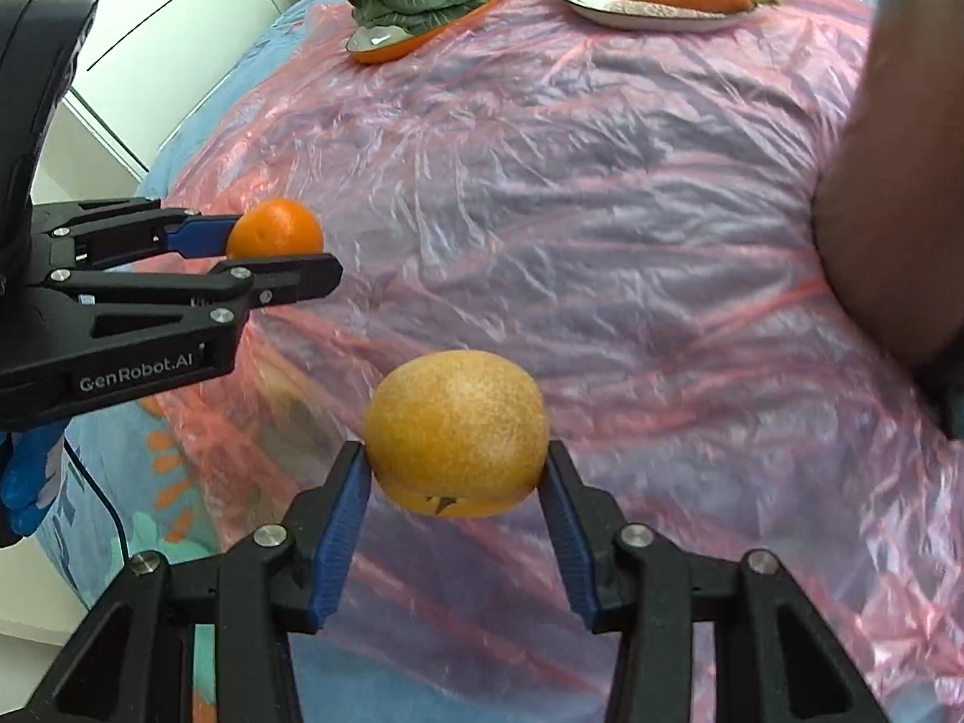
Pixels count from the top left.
If each object's y is its pixel distance from the top edge of the image, which is farther from zero, the orange at <274, 229> or the yellow-brown pear?
[A] the orange [B] the yellow-brown pear

[B]

From the camera's view, a person staring at the yellow-brown pear hears 'look at the orange at <274, 229>'. Which way do they turn, left or right?
[A] right [B] left

[B]

If a portrait-mode effect kept the foreground crisp and blurred the background, which of the orange at <274, 229> or the yellow-brown pear would end up sharper?
[A] the orange [B] the yellow-brown pear

[B]

If the yellow-brown pear were put where the orange at <274, 229> is and the orange at <274, 229> where the yellow-brown pear is, would the orange at <274, 229> be moving away from the camera?
[A] yes [B] no

[B]

If this photo were rotated 90 degrees clockwise, would the orange at <274, 229> end up above or below the yellow-brown pear?
[A] above [B] below

[A]

